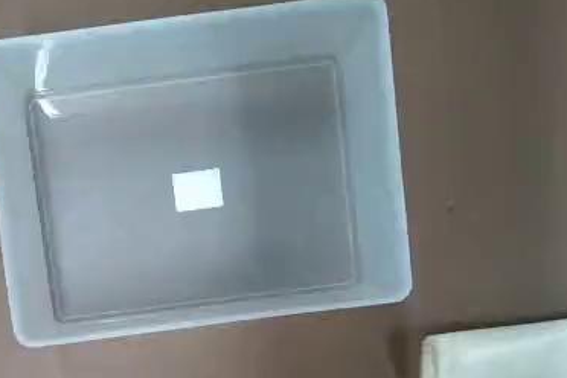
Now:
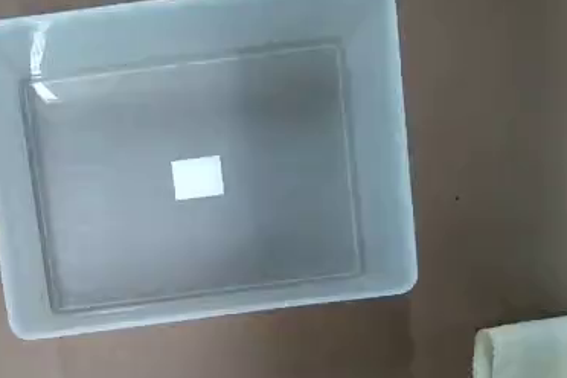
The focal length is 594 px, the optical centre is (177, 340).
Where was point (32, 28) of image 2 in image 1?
[37, 46]
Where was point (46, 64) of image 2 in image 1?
[50, 81]
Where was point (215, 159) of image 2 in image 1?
[215, 171]
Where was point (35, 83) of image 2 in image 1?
[40, 98]
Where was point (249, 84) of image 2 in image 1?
[247, 99]
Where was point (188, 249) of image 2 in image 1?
[188, 259]
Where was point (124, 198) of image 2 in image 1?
[126, 210]
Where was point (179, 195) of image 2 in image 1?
[179, 207]
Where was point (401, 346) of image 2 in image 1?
[397, 354]
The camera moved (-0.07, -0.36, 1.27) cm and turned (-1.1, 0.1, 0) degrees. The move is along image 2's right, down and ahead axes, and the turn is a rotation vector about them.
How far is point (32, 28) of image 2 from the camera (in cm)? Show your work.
Same point in image 1: (37, 46)
Lens distortion: small
Without the rotation = (37, 46) rotated by (1.1, -0.1, 0) degrees = (35, 32)
Shift in y = 32 - 28 = 4 px, too small to triangulate
Estimated depth ~ 45.5 cm
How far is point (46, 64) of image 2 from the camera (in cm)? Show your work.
Same point in image 1: (50, 81)
Lens distortion: small
Without the rotation = (50, 81) rotated by (1.1, -0.1, 0) degrees = (48, 67)
Shift in y = 67 - 64 = 3 px, too small to triangulate
Estimated depth ~ 52.1 cm
